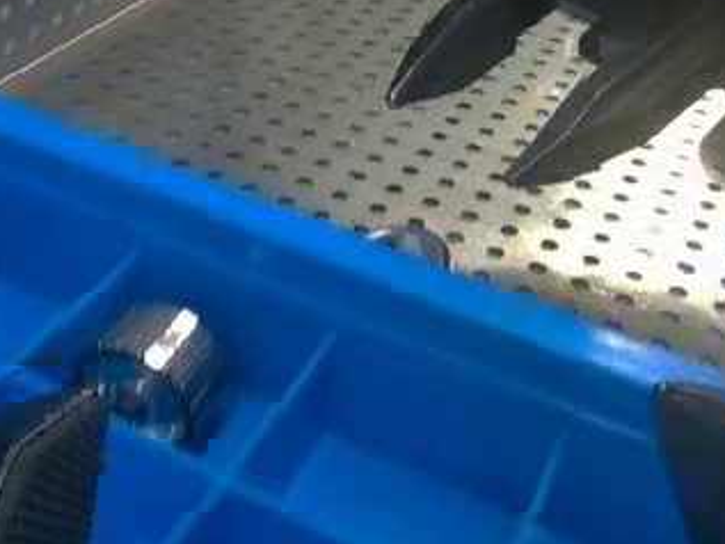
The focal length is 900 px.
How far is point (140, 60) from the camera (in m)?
0.390
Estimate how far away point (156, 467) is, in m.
0.183
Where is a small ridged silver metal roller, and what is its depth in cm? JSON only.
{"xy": [156, 364], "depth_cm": 19.9}
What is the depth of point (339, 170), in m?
0.334
